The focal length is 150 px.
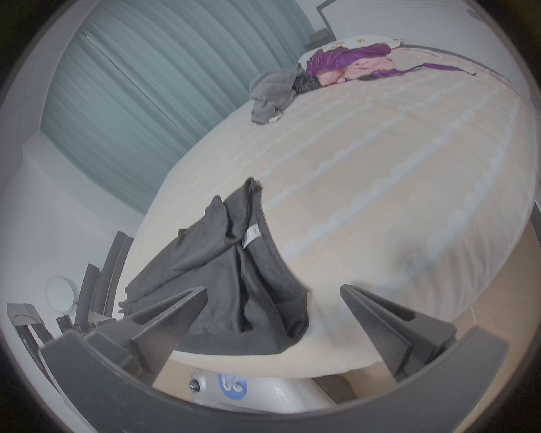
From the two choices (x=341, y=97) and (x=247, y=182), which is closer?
(x=247, y=182)

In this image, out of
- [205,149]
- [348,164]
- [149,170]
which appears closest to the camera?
[348,164]

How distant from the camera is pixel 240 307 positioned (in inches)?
5.26

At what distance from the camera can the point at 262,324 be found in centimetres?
11.5

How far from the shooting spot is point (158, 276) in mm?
261

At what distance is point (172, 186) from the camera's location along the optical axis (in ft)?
2.376

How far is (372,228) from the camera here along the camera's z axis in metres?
0.115

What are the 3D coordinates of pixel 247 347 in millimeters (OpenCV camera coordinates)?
(-22, 124, 108)

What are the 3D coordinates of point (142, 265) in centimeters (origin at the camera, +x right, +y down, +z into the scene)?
(-46.7, 18.0, 41.1)

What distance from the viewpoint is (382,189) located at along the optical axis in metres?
0.125

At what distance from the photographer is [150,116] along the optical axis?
3.555 feet

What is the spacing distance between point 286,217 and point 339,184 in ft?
0.241

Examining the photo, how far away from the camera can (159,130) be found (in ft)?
4.046

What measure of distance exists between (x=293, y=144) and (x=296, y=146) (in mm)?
13

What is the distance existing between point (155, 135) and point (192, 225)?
5.793ft

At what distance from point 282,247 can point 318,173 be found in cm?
10.8

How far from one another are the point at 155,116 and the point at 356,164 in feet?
6.285

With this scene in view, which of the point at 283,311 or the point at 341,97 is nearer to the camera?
the point at 283,311

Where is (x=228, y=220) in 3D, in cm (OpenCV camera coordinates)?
(-6.2, 0.6, 21.1)

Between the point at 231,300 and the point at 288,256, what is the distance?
0.258ft

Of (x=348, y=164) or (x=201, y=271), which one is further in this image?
(x=201, y=271)

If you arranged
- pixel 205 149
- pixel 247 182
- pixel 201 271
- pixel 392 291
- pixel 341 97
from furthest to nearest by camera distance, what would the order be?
pixel 205 149, pixel 341 97, pixel 247 182, pixel 201 271, pixel 392 291

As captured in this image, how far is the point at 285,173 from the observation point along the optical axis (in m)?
0.222
